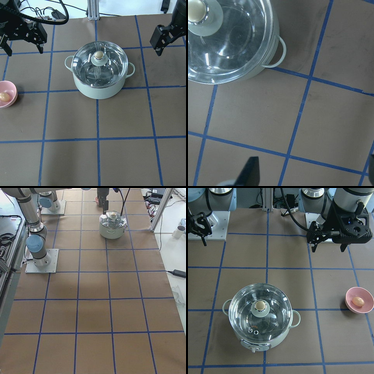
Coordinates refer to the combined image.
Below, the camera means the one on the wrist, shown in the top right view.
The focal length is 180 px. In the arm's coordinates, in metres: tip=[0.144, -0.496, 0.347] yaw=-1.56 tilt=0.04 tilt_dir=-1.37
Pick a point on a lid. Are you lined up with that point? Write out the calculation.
Lid: pixel (236, 46)
Going straight down, the gripper lands at: (299, 103)
Error right in the picture ≈ -0.142 m
Error up in the picture ≈ 0.146 m
Picture right, in the arm's axes = (cos(yaw), sin(yaw)) = (cos(-1.56), sin(-1.56)) = (0.011, -1.000)
Picture up, in the arm's axes = (-sin(yaw), cos(yaw)) = (1.000, 0.011)
Move = error right × picture right + error up × picture up = -0.142 × (0.011, -1.000) + 0.146 × (1.000, 0.011) = (0.144, 0.144) m
New position = tip + move = (0.144, -0.496) + (0.144, 0.144) = (0.288, -0.352) m
Length of the move = √(0.144² + 0.144²) = 0.204 m
Lined up (within 0.02 m)? 0.204 ≥ 0.02, so no
